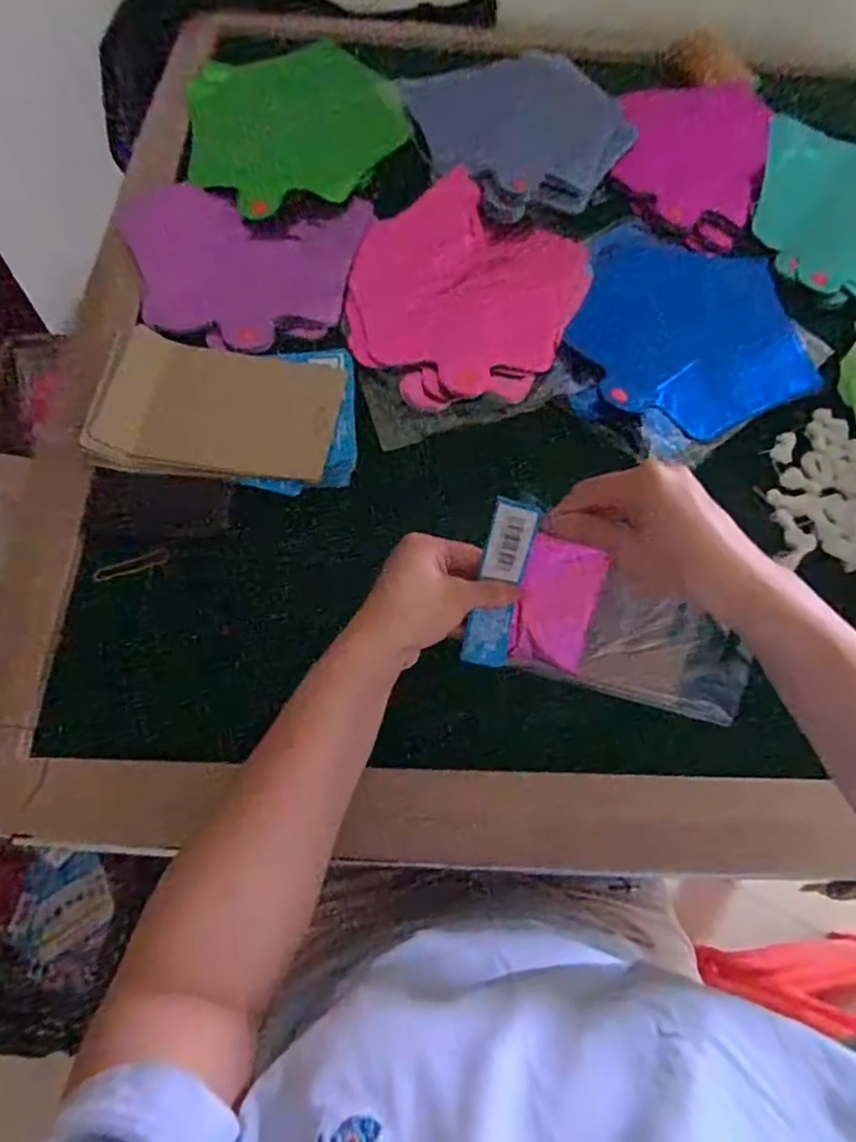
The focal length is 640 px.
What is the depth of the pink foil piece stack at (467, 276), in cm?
59.3
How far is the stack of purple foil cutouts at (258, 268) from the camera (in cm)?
59.3
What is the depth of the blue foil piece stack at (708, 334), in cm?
59.7
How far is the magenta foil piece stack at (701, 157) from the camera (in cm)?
70.7
